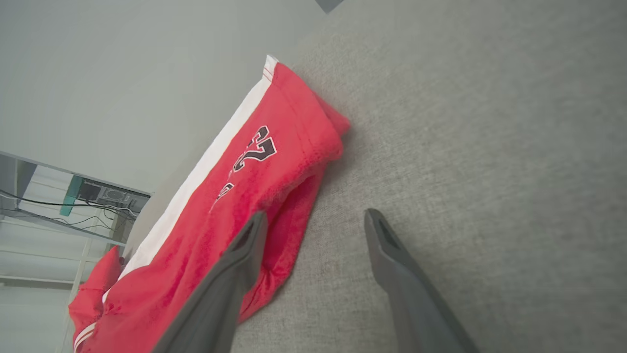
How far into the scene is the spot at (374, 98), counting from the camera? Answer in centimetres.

15.7 centimetres

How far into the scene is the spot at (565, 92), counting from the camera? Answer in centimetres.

9.0 centimetres

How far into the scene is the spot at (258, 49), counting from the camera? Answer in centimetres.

50.9 centimetres

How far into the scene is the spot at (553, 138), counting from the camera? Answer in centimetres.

8.7 centimetres

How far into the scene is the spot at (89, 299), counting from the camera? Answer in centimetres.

34.0 centimetres

